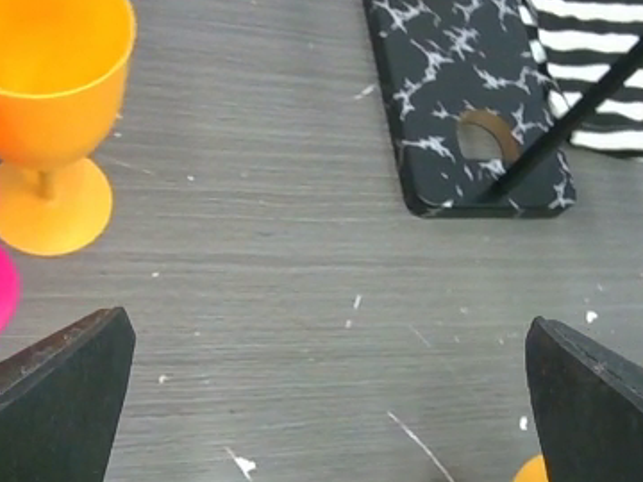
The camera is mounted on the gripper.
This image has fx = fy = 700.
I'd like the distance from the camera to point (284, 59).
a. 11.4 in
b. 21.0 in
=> b
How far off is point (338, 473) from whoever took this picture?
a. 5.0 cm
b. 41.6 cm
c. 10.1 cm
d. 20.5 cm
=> b
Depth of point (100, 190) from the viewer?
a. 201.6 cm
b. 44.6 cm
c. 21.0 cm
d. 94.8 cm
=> b
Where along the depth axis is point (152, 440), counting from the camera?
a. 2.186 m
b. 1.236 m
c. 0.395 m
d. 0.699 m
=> c
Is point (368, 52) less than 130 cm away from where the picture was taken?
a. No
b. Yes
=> b
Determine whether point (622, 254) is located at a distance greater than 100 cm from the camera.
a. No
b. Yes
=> a
